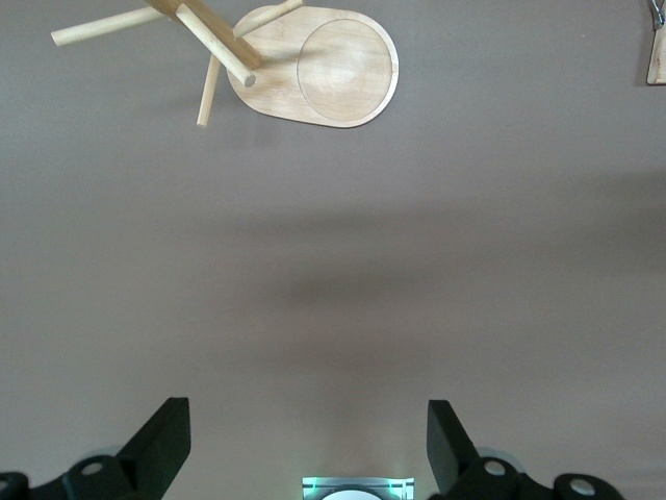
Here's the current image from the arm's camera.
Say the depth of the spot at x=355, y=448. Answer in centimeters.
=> 68.1 cm
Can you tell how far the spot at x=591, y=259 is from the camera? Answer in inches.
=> 22.4 in
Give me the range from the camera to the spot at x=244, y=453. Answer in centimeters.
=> 69.4 cm
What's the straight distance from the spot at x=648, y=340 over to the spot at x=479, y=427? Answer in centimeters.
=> 28.8 cm
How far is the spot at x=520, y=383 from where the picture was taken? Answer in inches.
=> 24.9 in
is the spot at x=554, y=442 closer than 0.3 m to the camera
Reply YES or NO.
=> NO
